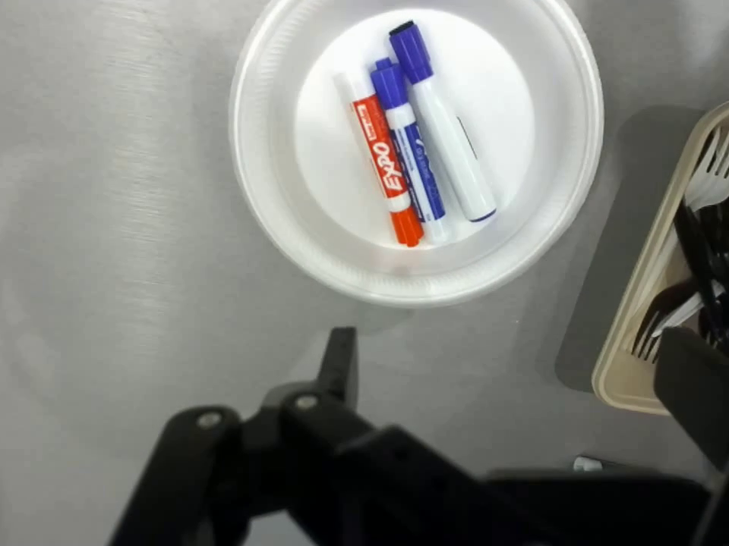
Query: Could you check which is nearer to the camera, the blue-purple cap at (x=412, y=53) or the white plate at (x=410, y=284)?
Result: The blue-purple cap.
Query: Could you check which is nearer to the camera, point (x=540, y=28) or point (x=313, y=149)?
Result: Point (x=540, y=28).
Query: Could you check which is nearer to the camera, point (x=645, y=298) or point (x=317, y=44)?
Result: Point (x=317, y=44).
Query: Point (x=145, y=61) — depth? No need to be exact. Spell it out.
Result: Fourteen inches.
Query: I'd like the distance from the camera to point (x=557, y=212). No need to be exact. Spell it out.
Result: Fourteen inches.
Query: How far off is point (x=618, y=127) from whoever took this picture? No need to be exact. Spell it out.
Result: Fourteen inches.
